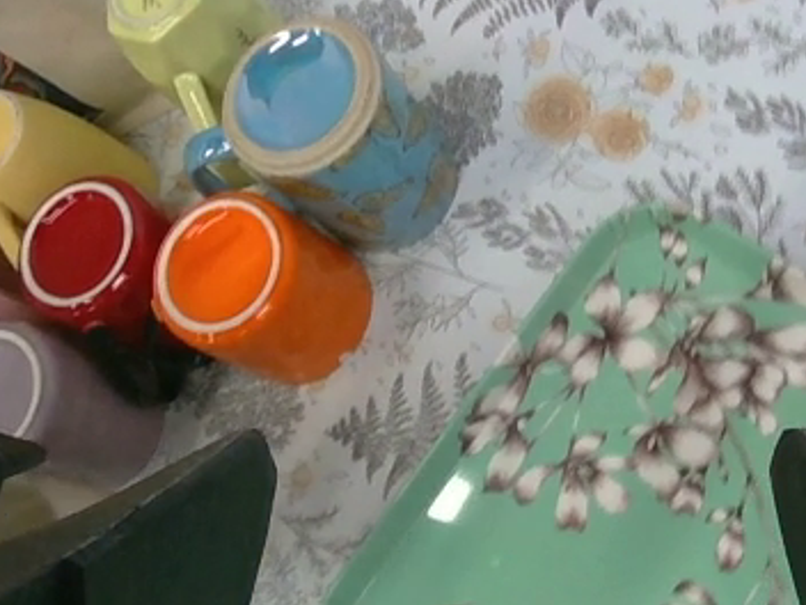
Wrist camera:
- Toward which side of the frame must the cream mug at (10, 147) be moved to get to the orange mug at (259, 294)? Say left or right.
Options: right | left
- right
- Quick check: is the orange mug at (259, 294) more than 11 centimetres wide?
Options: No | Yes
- No
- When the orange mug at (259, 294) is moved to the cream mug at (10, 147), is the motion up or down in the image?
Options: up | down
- up
